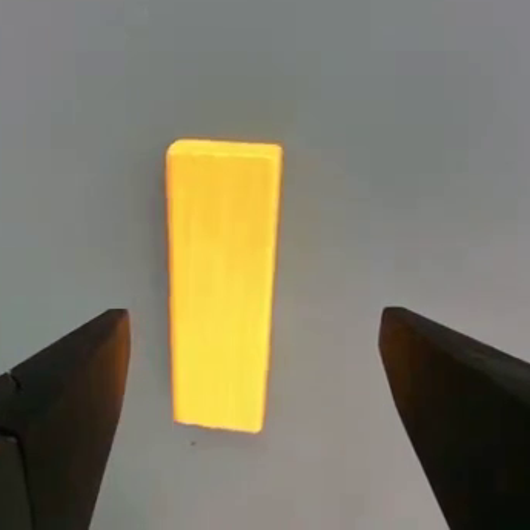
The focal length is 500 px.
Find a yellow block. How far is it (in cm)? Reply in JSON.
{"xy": [220, 174], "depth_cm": 12.7}
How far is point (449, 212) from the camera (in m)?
0.136
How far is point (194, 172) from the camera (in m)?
0.128
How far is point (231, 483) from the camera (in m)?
0.192
